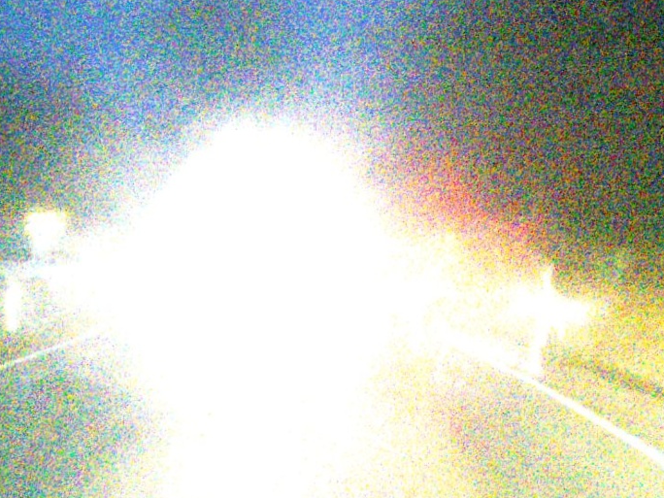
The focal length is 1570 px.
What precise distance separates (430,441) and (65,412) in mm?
4344

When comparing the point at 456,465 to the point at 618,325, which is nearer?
the point at 456,465

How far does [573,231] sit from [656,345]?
20552mm

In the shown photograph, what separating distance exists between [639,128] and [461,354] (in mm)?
10056

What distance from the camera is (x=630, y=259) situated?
34676 millimetres

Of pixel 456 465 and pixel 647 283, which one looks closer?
pixel 456 465

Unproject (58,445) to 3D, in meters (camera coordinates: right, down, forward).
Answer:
(-2.20, 1.52, 12.97)

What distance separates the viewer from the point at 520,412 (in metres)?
16.5

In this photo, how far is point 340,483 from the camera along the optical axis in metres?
11.0

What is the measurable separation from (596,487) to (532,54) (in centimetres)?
3661

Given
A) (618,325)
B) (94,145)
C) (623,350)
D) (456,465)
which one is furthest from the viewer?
(94,145)

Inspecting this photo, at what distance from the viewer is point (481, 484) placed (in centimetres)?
1079

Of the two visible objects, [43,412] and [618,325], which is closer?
[43,412]

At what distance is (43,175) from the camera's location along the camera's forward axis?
178 feet

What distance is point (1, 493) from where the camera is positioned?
10540 millimetres

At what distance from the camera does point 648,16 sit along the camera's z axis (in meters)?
34.3

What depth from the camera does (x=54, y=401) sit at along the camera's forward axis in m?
16.8

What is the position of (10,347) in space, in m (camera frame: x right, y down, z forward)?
(-5.17, 1.51, 25.88)

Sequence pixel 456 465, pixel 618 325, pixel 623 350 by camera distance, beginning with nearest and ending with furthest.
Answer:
pixel 456 465 → pixel 623 350 → pixel 618 325

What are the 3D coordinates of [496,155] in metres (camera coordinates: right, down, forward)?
(6.42, -3.45, 60.70)

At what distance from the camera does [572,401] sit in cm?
1792

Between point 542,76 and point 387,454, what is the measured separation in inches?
1387

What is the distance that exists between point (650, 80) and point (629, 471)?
78.4 ft
